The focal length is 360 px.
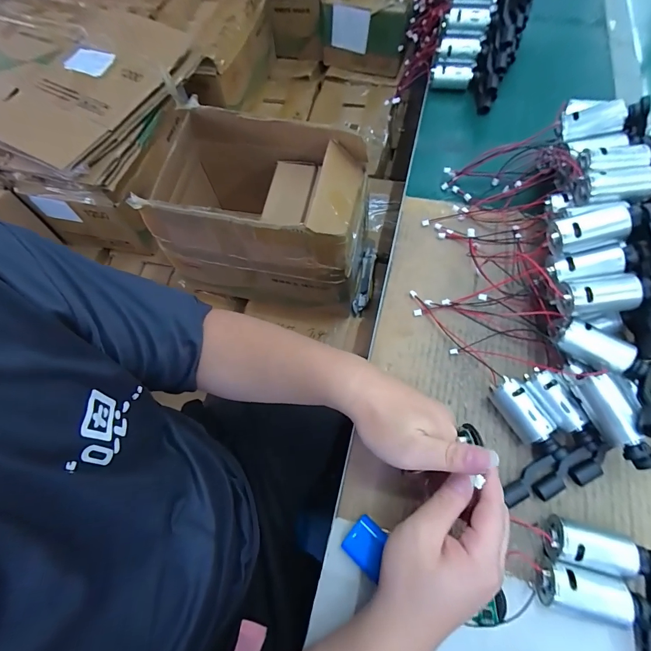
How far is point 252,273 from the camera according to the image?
0.62 metres

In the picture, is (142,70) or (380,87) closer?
(142,70)

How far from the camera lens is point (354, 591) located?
31.9 centimetres

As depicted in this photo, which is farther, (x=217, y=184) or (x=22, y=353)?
(x=217, y=184)

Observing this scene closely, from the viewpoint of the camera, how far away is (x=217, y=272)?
0.65m

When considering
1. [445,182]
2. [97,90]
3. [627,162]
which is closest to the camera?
[627,162]

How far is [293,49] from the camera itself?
1.09 meters

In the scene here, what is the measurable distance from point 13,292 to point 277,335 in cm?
20.4

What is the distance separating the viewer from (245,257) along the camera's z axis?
57.9 cm

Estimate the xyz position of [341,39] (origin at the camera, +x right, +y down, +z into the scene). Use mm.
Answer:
(46, -821, 1023)

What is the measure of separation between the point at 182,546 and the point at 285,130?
2.008 feet

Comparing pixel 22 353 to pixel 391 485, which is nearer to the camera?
pixel 22 353

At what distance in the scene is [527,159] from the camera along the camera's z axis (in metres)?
0.48

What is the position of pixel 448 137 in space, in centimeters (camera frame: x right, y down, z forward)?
(20.1, -30.7, 58.3)

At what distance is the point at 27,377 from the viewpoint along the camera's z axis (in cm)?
20.9

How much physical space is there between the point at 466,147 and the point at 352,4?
0.70 m

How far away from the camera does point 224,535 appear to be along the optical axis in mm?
392

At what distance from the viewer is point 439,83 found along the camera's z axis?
604mm

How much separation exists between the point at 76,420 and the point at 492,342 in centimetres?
40.5

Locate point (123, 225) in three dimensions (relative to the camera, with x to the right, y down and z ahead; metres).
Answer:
(-0.412, -0.204, 0.729)

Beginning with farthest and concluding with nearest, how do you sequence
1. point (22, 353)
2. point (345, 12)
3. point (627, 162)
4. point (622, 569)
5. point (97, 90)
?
point (345, 12)
point (97, 90)
point (627, 162)
point (622, 569)
point (22, 353)

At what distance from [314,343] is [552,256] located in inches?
9.99

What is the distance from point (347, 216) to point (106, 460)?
48.7 centimetres
